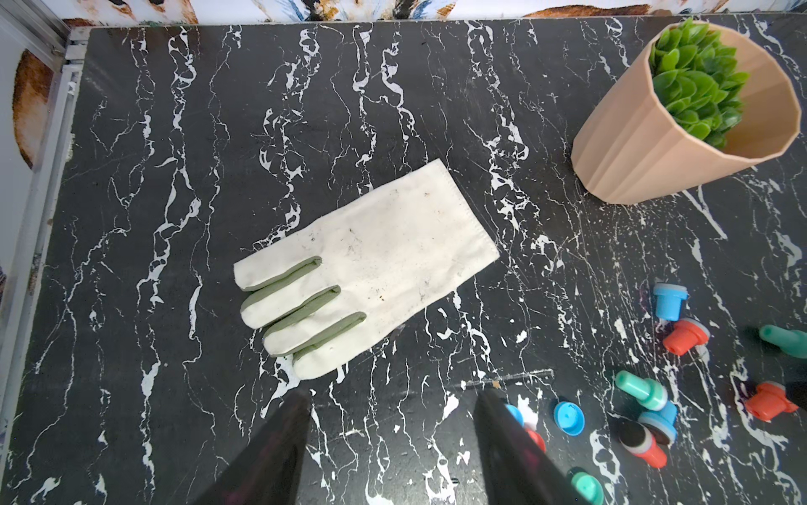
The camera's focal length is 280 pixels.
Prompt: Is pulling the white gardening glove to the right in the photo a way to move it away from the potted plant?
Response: No.

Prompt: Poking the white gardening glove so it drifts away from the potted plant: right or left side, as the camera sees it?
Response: Right.

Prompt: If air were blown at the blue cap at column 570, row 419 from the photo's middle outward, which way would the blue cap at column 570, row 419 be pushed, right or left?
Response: Right.

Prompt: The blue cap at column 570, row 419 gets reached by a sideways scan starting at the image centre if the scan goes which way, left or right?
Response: Right.

